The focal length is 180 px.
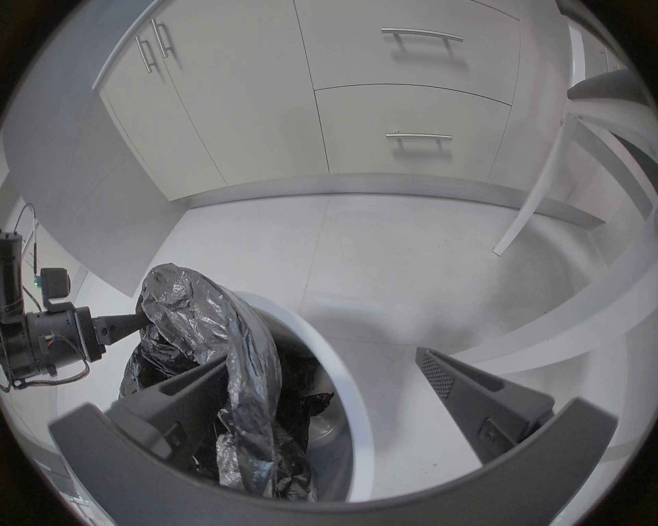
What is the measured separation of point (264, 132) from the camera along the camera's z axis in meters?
0.39

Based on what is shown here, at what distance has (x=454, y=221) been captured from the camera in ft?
1.49

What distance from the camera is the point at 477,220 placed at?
0.44 m

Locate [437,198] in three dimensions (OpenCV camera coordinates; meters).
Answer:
(0.360, -0.215, 0.515)

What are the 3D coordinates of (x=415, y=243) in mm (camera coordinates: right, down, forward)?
(224, -53, 433)

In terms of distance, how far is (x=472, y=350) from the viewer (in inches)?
10.71

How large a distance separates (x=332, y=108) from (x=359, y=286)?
0.41 metres

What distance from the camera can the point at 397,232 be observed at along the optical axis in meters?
0.46

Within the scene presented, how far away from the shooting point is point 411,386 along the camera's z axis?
0.866ft

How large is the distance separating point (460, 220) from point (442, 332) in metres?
0.35

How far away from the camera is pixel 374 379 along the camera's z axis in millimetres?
284

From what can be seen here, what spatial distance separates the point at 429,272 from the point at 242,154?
0.60m

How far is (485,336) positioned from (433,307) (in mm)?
134

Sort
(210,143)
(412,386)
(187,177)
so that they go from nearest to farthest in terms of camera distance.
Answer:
(412,386) < (210,143) < (187,177)

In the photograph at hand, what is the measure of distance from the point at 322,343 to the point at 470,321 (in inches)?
14.50

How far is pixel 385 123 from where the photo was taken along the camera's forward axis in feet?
1.08

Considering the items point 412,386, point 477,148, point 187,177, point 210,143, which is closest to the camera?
point 412,386

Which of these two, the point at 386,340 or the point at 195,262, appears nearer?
the point at 386,340

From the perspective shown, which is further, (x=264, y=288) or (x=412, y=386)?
(x=264, y=288)

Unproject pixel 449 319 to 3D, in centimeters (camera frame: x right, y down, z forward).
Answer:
(25.0, 11.7, 31.7)

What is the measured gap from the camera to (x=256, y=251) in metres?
0.50

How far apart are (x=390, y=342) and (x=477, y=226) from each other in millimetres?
434

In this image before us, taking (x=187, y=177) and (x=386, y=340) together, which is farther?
(x=187, y=177)
